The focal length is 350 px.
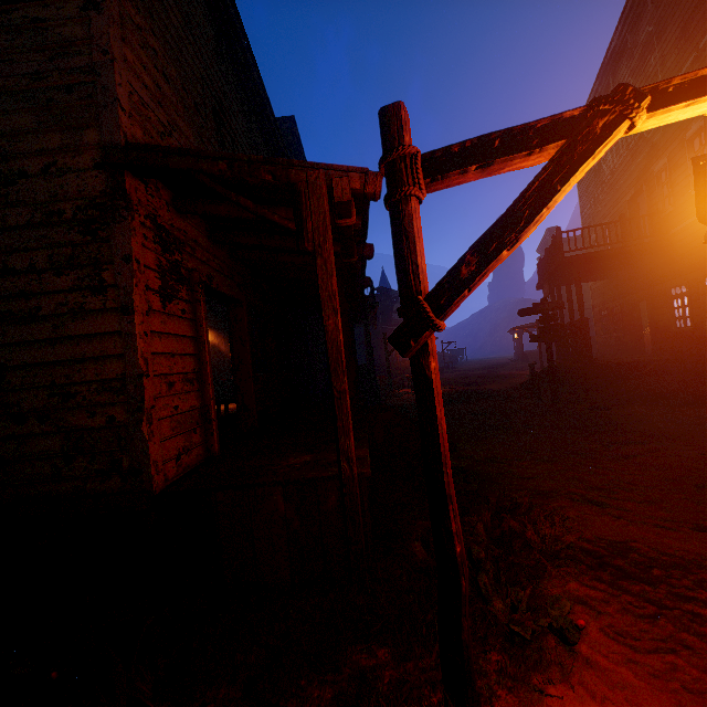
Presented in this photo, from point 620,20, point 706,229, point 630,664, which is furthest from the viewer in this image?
point 620,20

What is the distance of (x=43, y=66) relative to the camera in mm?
3285

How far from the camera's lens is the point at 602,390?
11672mm

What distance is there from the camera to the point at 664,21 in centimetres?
1041

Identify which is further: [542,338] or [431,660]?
[542,338]

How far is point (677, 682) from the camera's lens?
6.51ft

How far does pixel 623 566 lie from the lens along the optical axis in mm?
3066

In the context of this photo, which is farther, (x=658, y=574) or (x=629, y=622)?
(x=658, y=574)

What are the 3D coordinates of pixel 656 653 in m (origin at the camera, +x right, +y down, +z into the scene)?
(1.88, 1.86, 2.19)

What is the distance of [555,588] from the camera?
2.86 m

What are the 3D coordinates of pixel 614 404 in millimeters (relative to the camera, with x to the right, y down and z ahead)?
(7344, 1444, 9938)

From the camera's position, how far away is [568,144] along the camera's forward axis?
1.55 metres

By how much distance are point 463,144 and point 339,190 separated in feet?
4.88

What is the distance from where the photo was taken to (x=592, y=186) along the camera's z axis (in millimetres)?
18234

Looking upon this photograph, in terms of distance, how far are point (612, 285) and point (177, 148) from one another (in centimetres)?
1979

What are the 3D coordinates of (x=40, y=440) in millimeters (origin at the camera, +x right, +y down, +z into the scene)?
(-2864, 793, 3232)

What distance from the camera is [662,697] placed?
1926 millimetres

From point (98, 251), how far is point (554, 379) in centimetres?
1195

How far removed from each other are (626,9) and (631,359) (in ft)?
38.9

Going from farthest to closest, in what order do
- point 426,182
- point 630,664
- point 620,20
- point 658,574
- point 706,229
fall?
1. point 620,20
2. point 706,229
3. point 658,574
4. point 630,664
5. point 426,182

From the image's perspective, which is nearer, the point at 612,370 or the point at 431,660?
the point at 431,660

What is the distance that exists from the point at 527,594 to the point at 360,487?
1.41 metres

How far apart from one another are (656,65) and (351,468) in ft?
52.6
